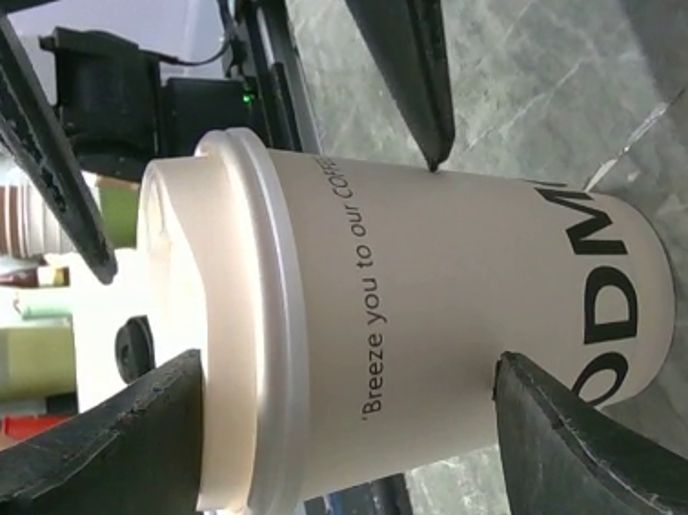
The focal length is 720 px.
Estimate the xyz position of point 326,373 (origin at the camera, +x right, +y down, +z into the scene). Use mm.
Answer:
(-3, 22, 132)

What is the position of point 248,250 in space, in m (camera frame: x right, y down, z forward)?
(-0.017, -0.001, 0.132)

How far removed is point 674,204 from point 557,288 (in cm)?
4.4

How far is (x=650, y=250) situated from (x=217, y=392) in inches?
4.46

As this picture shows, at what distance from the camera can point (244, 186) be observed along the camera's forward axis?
0.138 meters

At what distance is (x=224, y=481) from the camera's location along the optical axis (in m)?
0.135

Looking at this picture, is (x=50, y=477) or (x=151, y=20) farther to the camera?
(x=151, y=20)

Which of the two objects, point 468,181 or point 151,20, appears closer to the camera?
point 468,181

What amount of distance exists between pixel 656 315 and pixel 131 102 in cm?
37.6

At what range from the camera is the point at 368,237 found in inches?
5.62

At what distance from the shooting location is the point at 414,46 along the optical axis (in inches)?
6.24

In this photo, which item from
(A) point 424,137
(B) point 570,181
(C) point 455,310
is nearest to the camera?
(C) point 455,310

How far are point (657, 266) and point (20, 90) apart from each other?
148 millimetres

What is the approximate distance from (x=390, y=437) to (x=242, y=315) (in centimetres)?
4.0

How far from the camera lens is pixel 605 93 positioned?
19.9cm

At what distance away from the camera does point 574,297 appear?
0.161 metres

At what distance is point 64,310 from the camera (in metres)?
2.668

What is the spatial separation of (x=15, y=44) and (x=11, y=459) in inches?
3.29

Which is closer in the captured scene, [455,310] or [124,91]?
[455,310]

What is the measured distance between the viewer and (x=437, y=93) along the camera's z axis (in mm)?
162

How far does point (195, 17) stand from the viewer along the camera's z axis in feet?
2.517

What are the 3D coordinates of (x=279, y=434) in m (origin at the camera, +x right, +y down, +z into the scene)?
(-0.012, 0.032, 0.129)

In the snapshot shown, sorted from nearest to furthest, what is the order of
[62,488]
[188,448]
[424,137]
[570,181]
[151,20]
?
1. [62,488]
2. [188,448]
3. [424,137]
4. [570,181]
5. [151,20]
